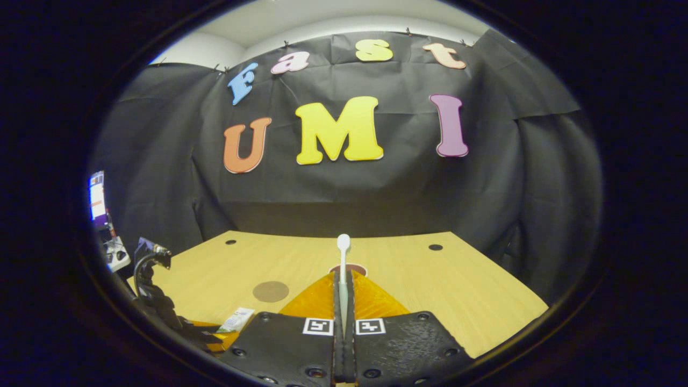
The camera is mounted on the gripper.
- Camera distance of the spot at pixel [290, 267]?
- Around 45.6 cm.
- What's the distance from my viewpoint to the spot at pixel [332, 208]?
- Around 67.7 cm.
- What depth does the camera see the spot at pixel [461, 247] at?
- Around 48.9 cm.
- Less than 90 cm from the camera: is that where the spot at pixel [372, 185] is?
- Yes.
- Tell me how far into the scene the spot at pixel [424, 91] sits, measured from the camera.
- Around 55.9 cm.
